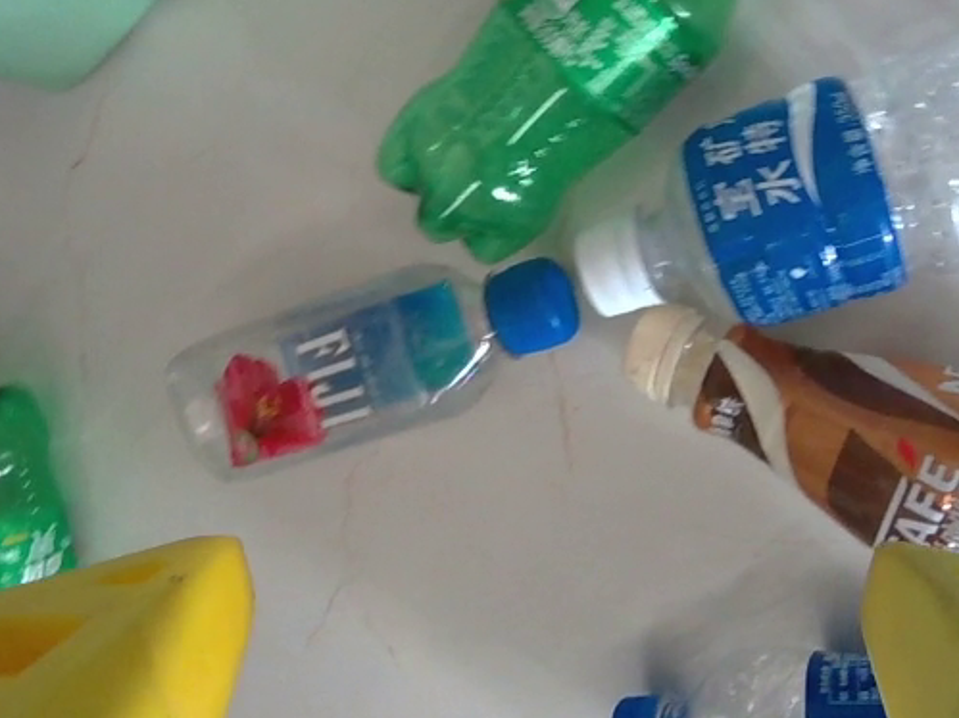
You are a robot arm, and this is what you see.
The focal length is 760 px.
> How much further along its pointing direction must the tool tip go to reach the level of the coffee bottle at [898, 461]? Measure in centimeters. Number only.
9.0
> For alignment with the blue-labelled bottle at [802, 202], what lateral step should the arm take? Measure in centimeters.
right by 6.2
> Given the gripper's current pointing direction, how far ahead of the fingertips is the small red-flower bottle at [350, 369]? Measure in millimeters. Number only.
151
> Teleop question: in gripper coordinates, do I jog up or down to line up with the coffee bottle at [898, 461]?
down
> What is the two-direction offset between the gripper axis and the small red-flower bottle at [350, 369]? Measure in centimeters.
left by 7.0 and down by 6.3
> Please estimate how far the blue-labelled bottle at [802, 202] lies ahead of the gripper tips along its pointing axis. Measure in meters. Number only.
0.114
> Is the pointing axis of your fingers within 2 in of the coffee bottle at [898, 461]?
No.
